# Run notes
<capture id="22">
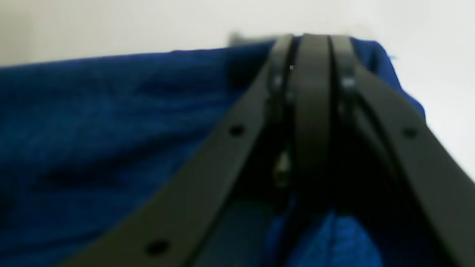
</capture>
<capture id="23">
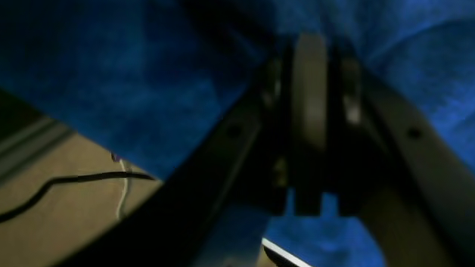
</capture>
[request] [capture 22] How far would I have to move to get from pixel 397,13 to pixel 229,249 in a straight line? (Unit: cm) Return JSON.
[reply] {"result_cm": 8.5}
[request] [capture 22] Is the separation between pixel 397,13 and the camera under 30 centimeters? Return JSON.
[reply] {"result": true}
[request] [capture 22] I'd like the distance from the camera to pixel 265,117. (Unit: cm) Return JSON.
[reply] {"result_cm": 8.7}
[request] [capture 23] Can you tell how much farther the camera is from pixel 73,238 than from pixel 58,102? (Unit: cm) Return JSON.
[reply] {"result_cm": 103.7}
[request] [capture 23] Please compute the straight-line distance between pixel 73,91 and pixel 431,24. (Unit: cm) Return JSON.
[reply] {"result_cm": 13.0}
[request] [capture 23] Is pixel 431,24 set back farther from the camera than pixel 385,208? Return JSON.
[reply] {"result": true}
